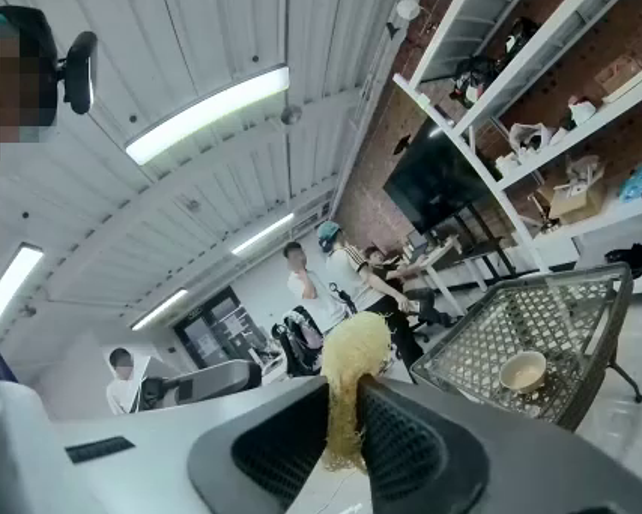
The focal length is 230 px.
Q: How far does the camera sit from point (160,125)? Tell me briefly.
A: Somewhere near 1.07m.
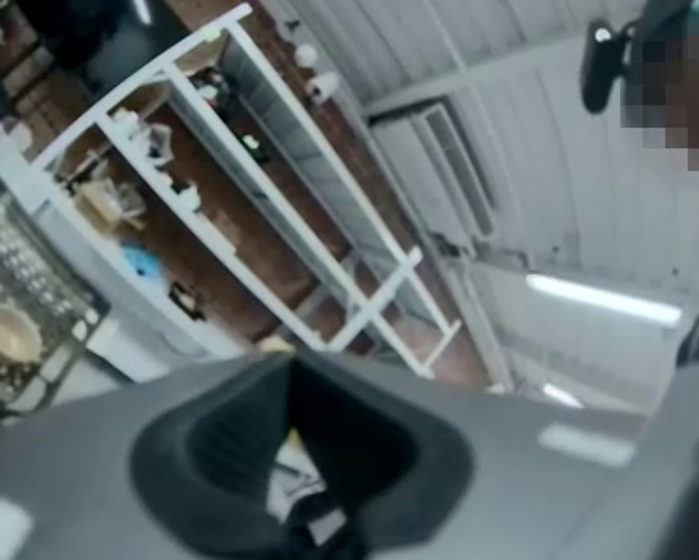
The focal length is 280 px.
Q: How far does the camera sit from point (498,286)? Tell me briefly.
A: Somewhere near 3.27m.
